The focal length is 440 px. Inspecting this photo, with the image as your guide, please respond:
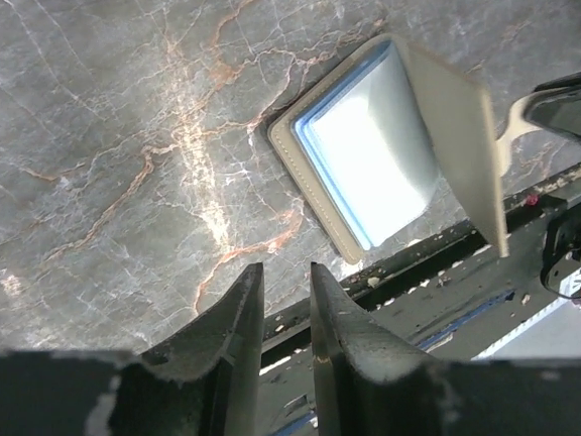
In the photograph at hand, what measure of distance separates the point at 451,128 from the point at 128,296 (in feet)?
0.579

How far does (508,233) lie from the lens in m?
0.351

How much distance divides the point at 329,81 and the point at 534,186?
0.749 feet

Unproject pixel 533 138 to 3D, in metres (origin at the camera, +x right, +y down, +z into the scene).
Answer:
(0.180, -0.059, 0.322)

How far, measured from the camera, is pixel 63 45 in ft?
0.508

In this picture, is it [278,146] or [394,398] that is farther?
[278,146]

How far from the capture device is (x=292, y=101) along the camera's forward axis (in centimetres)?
20.9

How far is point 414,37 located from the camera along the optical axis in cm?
23.2

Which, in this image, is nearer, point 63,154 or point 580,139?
point 63,154

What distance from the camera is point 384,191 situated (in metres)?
0.260

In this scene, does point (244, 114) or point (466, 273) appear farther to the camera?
point (466, 273)

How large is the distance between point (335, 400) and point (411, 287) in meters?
0.262

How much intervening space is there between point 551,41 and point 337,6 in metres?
0.179

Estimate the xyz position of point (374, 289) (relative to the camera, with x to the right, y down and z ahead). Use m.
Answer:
(0.058, 0.049, 0.303)

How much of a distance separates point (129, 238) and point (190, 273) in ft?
0.117

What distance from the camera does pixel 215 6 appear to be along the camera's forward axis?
6.94 inches

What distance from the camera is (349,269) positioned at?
0.272 m

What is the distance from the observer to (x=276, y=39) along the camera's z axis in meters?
0.194

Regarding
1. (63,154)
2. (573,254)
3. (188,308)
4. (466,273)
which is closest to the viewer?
(63,154)

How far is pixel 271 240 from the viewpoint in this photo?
23.3 centimetres

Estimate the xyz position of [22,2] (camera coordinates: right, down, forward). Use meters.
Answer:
(-0.089, -0.072, 0.145)

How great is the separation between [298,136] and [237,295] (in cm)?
12.1

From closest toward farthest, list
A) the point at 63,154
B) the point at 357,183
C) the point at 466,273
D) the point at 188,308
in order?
the point at 63,154
the point at 188,308
the point at 357,183
the point at 466,273
